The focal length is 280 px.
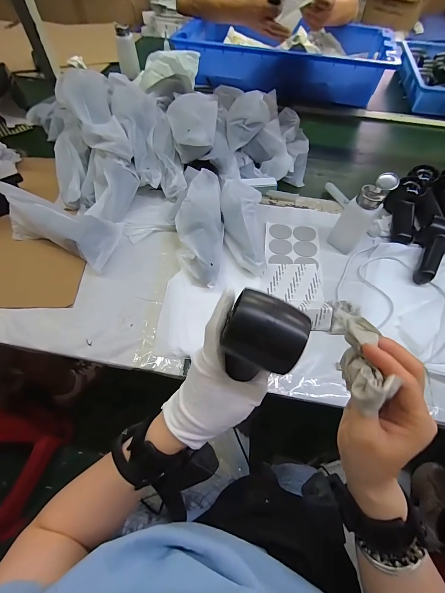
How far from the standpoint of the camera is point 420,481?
0.995m

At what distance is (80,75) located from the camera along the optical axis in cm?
56.9

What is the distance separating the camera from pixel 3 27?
1244 millimetres

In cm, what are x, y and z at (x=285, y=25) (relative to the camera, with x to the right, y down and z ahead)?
(20.5, -88.5, 89.8)

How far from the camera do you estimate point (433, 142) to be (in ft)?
3.514

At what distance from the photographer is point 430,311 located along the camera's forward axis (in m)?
0.484

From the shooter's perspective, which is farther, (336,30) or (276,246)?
(336,30)

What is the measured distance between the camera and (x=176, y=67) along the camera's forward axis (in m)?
0.860

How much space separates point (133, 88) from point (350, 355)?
2.177 feet

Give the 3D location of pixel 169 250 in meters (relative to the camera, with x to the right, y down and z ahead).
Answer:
(-0.105, -0.092, 0.549)

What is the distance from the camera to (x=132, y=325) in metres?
0.473

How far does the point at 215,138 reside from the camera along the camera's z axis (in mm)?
589

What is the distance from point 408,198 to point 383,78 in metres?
0.966

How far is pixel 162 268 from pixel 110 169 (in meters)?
0.241

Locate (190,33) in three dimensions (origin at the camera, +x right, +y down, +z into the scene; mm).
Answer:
(-112, -933, 975)

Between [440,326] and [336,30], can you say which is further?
[336,30]

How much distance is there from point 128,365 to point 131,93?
0.554 metres

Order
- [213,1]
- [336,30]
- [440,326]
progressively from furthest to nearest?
[336,30] → [213,1] → [440,326]

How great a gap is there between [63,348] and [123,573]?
33.3 cm

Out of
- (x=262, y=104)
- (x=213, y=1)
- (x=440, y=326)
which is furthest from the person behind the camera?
(x=213, y=1)

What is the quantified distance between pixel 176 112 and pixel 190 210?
22.7cm

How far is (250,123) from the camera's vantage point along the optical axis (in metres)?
0.578

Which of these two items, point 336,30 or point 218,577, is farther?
point 336,30
